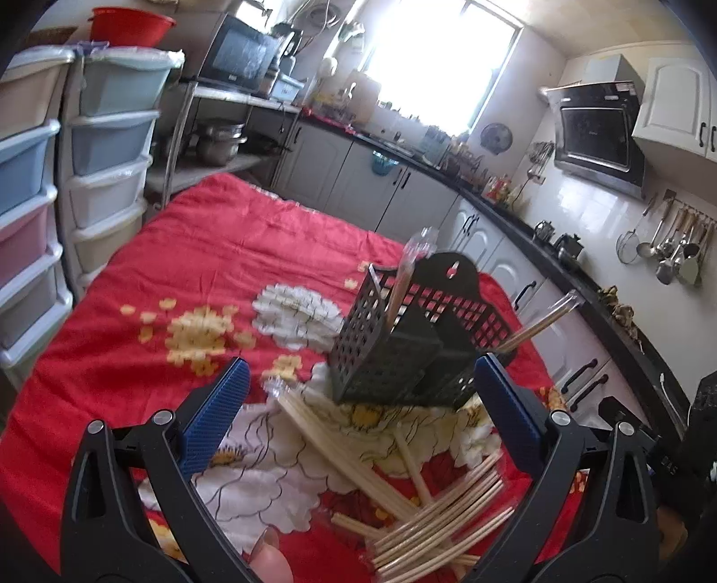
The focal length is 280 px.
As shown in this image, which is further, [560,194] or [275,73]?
[560,194]

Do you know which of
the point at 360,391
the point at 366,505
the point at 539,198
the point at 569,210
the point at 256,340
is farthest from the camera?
the point at 539,198

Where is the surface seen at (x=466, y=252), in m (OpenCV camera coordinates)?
(0.596, -0.185, 1.433)

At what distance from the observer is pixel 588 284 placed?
3.308 ft

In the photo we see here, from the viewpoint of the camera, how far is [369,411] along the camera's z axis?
252mm

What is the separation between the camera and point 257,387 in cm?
22.6

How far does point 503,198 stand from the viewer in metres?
1.91

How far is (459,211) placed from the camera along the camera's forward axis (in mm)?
1718

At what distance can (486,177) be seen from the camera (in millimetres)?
2111

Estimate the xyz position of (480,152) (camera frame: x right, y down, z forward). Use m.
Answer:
(1.084, -1.179, 2.075)

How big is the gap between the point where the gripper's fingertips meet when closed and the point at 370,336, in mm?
90

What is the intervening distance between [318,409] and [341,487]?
0.08 metres

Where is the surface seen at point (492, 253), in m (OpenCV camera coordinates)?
(0.620, -0.150, 1.159)

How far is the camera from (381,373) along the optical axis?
0.775 ft

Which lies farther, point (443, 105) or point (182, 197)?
point (443, 105)

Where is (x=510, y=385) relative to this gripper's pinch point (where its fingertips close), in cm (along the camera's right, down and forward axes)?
(5.2, -0.1, -5.2)

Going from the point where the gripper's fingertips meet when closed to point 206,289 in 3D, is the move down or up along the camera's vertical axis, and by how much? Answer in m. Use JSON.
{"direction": "up", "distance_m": 0.031}

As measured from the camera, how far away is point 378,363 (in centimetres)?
22.7

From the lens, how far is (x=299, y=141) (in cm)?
171.5

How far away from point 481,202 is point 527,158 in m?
1.18

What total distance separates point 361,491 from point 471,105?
8.994 feet

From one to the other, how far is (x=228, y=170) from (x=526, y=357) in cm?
133.5

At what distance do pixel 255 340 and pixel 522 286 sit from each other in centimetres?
92.4

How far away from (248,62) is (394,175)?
4.109ft

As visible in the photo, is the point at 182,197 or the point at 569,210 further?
the point at 569,210

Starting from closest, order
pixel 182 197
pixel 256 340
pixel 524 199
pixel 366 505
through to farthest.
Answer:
pixel 366 505, pixel 256 340, pixel 182 197, pixel 524 199

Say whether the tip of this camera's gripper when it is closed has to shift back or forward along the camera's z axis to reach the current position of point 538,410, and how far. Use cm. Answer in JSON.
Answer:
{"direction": "back", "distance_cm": 6.5}
